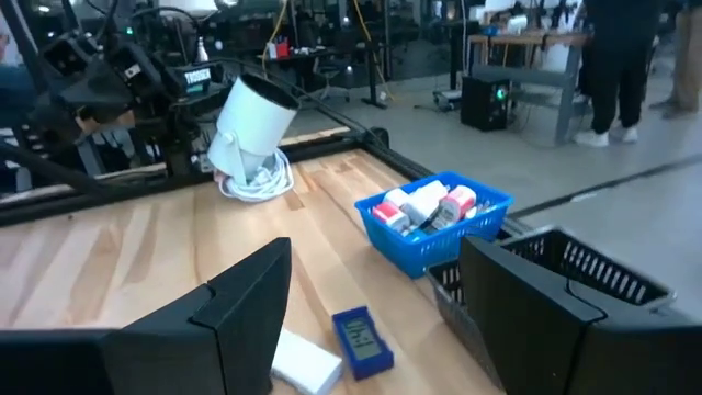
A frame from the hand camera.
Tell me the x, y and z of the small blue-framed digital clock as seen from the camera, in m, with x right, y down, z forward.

(0.016, 0.129, 0.289)

